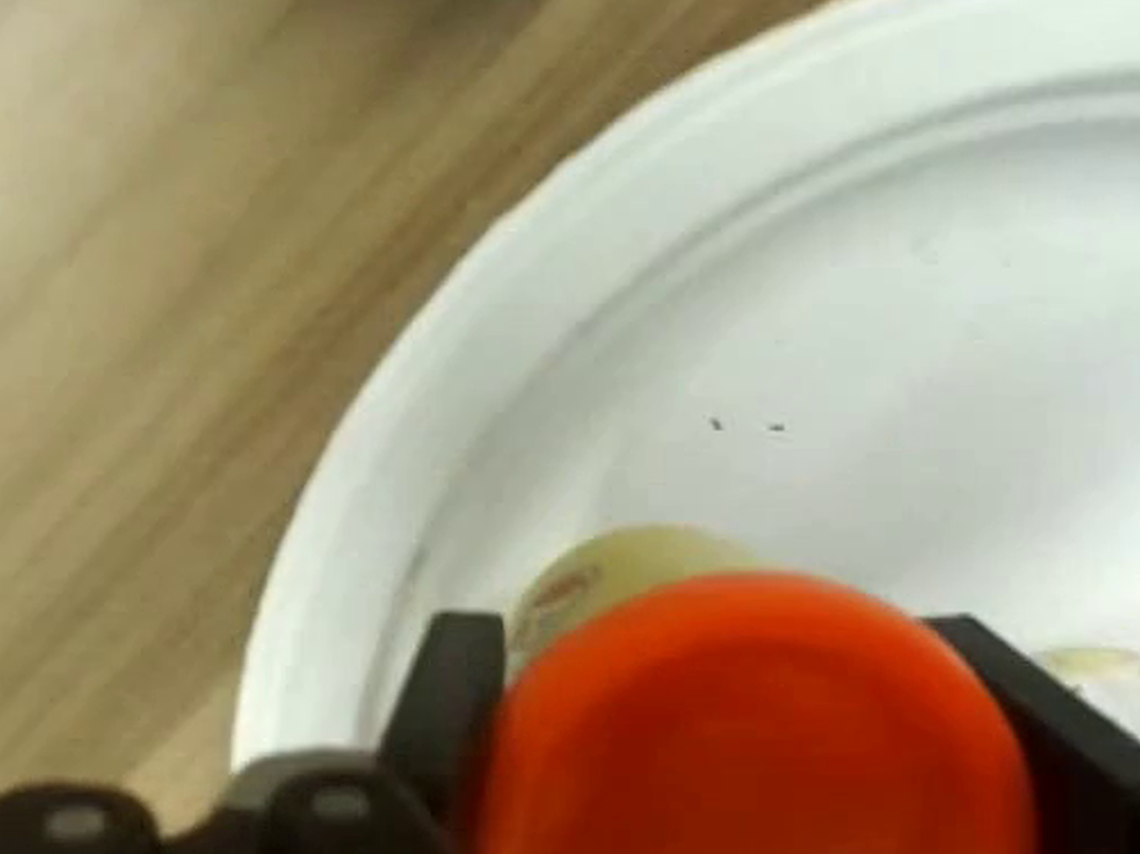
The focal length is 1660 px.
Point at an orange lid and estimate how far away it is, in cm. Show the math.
Position in the image: (751, 791)
Edge pixels: (472, 808), (1034, 829)
Size in pixels = √((1034 − 472)² + (829 − 808)²) = 562 px
Actual size ≈ 4.9 cm
Depth = focal length × actual size / size in pixels = 1660 × 4.9 / 562 = 14.5 cm
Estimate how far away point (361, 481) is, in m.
0.197
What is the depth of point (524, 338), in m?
0.194
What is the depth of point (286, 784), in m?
0.125
